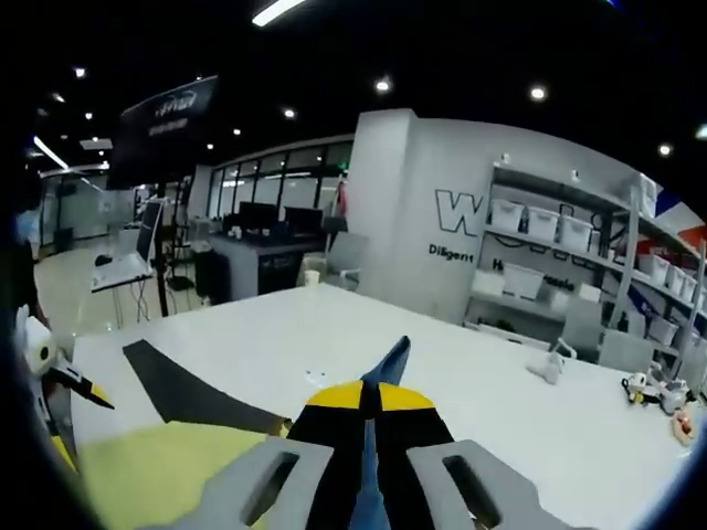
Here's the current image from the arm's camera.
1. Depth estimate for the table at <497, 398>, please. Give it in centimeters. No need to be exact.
The table at <497, 398> sits about 46 cm away.
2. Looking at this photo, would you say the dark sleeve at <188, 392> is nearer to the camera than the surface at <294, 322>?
Yes
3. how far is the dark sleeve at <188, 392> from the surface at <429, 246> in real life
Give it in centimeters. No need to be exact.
My estimate is 258 cm.
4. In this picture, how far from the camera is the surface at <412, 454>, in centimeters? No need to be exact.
Maybe 5 cm.
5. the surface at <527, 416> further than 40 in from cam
No
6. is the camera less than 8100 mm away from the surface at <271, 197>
Yes
